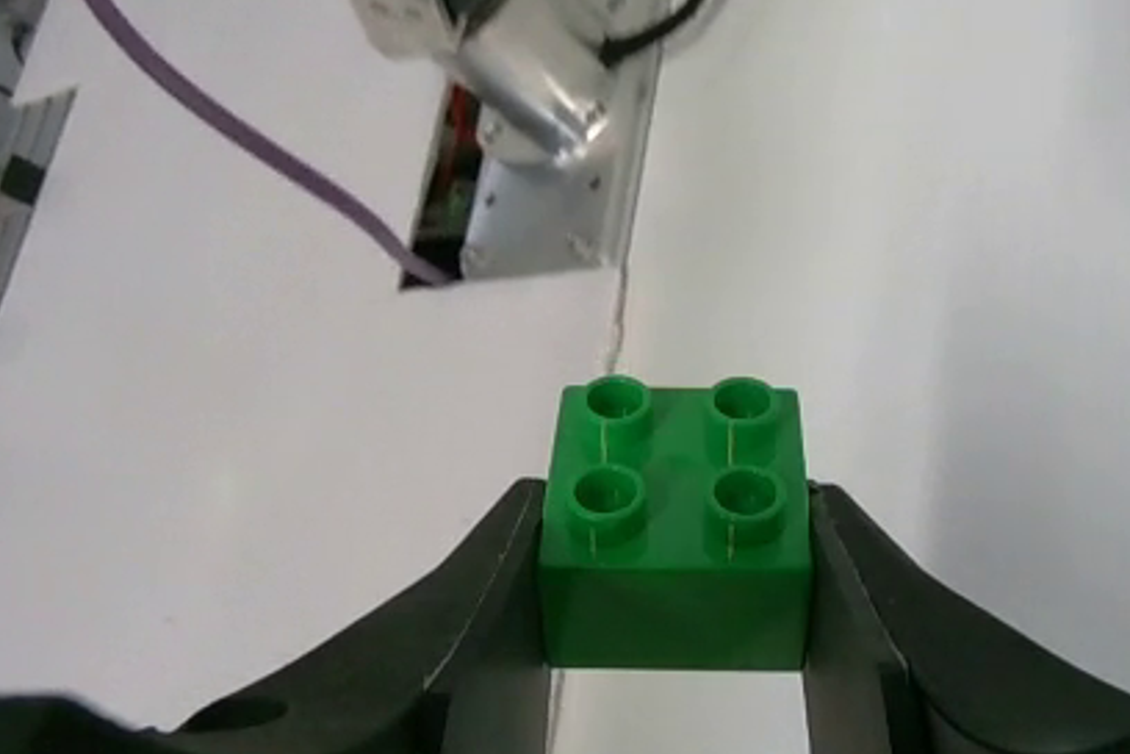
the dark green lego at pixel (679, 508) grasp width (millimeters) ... 31
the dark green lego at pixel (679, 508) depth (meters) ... 0.13
